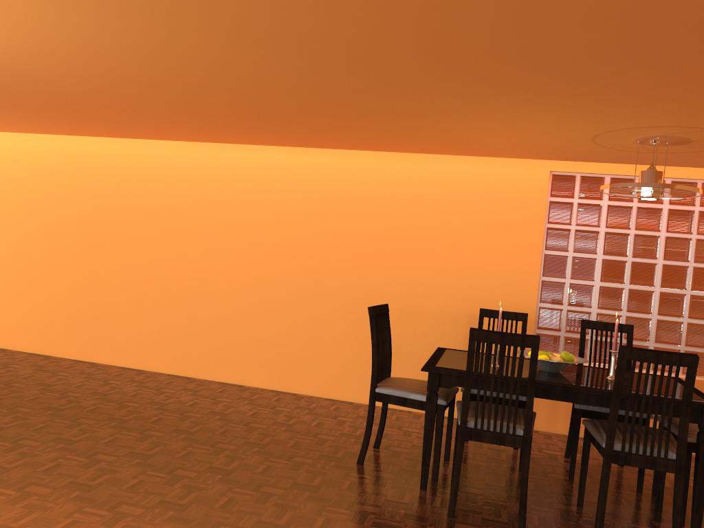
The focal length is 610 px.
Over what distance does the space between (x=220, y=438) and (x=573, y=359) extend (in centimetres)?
187

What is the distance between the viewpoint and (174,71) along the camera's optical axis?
242cm

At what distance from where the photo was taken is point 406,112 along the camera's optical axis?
9.00 ft

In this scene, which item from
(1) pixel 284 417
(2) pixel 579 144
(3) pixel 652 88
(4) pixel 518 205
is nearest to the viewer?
(3) pixel 652 88

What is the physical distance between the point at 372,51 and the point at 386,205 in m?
2.35

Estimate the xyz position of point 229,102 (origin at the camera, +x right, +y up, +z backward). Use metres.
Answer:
(-0.58, 0.76, -2.88)

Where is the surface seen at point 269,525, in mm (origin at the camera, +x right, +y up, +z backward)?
(-316, -997, -2323)

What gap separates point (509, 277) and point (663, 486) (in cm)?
168

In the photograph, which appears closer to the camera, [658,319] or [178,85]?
[178,85]

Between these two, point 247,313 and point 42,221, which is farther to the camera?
point 42,221

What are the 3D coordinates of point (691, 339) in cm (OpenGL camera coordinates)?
(213, -48, -383)

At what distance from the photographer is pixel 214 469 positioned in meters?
2.84

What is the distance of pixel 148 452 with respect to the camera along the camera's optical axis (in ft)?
9.78

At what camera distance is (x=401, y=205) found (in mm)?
4251

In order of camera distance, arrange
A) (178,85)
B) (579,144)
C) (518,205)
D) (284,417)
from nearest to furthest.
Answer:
1. (178,85)
2. (579,144)
3. (284,417)
4. (518,205)

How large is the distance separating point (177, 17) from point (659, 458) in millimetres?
2349

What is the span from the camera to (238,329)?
14.9ft

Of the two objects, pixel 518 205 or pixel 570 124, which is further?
pixel 518 205

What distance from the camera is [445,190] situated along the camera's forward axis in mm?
4179

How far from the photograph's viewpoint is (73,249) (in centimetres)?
489

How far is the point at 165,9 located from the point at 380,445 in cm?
251

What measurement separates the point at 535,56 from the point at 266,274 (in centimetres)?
298

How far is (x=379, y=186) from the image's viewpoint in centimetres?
429
